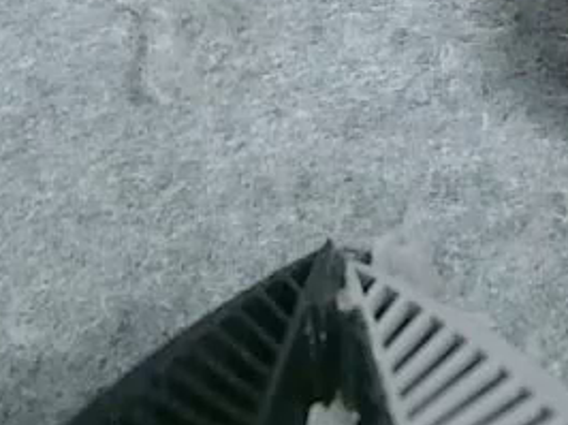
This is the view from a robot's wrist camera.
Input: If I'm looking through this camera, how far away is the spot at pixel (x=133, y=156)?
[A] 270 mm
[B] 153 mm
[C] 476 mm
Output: [A]
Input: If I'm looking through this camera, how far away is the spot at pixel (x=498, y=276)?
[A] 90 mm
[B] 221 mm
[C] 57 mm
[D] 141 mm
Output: [B]
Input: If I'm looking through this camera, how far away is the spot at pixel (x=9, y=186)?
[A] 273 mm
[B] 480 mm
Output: [A]
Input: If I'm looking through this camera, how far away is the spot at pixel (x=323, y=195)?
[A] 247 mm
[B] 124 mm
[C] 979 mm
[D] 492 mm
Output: [A]
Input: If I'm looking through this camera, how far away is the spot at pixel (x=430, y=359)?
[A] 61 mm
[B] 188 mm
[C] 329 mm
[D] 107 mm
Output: [D]
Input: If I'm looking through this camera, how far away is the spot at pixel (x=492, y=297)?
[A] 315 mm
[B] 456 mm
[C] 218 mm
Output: [C]
